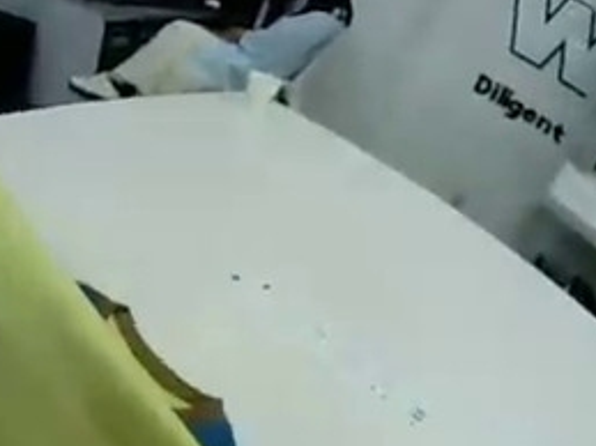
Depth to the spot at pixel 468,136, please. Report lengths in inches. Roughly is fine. Depth: 98 in.
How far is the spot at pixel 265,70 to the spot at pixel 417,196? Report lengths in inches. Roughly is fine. That's roughly 50 in.
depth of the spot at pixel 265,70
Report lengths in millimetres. About 2007 mm.
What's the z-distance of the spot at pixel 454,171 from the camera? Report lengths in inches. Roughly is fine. The depth is 101 in.
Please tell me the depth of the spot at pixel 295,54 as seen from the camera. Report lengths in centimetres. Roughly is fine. It's roughly 199 cm from the lens.
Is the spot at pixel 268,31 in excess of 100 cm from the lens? yes
